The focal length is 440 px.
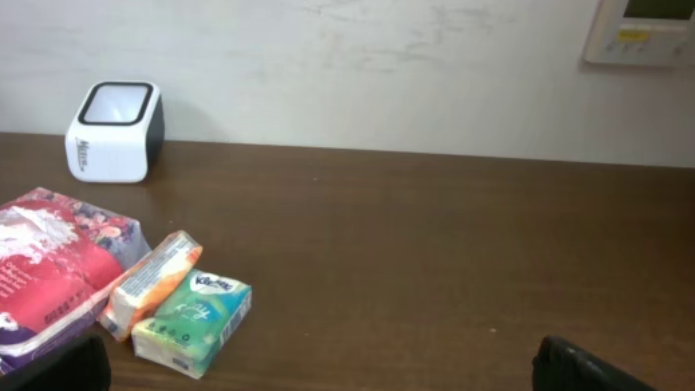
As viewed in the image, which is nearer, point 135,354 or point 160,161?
point 135,354

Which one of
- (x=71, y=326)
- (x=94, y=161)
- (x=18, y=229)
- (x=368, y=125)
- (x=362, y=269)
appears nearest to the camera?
(x=71, y=326)

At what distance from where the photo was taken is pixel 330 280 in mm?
376

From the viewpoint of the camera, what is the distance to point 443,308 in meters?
0.358

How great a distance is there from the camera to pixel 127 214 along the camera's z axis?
440mm

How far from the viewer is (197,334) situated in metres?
0.277

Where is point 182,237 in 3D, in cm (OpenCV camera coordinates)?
(-12.8, 3.3, 33.0)

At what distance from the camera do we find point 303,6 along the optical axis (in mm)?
535

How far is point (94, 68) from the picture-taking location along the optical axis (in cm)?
56.3

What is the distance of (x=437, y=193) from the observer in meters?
0.535

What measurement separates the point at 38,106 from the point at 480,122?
24.61 inches

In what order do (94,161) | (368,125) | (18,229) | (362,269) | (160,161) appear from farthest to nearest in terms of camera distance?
(368,125)
(160,161)
(94,161)
(362,269)
(18,229)

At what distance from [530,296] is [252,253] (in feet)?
0.816

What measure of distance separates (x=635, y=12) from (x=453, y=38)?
0.692 feet

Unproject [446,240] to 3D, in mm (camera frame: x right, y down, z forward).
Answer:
(99, 46, 447)

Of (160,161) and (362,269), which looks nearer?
(362,269)

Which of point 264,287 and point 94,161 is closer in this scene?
point 264,287

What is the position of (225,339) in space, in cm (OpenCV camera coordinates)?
(-8.6, 10.2, 30.0)

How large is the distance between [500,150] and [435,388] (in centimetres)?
43.4

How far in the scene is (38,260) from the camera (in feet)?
0.900

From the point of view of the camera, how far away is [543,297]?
15.05 inches

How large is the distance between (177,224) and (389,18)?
0.355m

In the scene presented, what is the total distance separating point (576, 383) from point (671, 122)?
694 mm
